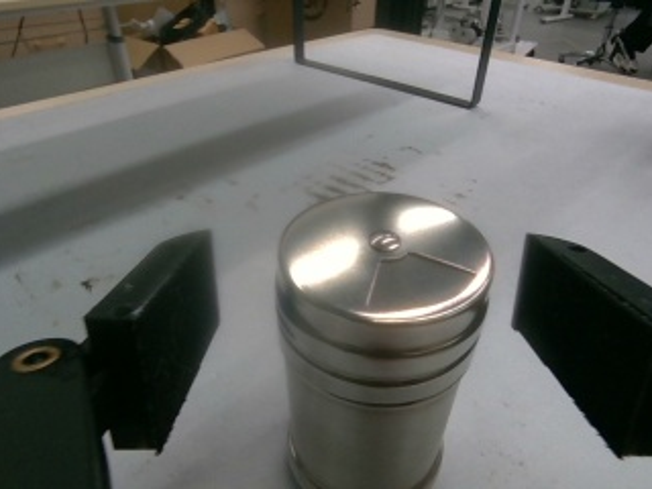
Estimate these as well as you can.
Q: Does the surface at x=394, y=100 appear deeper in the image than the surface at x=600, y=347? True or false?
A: true
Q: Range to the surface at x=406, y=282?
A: 78 millimeters
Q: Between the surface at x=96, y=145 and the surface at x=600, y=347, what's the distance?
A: 316 millimeters
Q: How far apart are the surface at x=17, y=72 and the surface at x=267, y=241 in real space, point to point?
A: 1625 millimeters
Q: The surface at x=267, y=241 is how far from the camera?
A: 217 millimeters
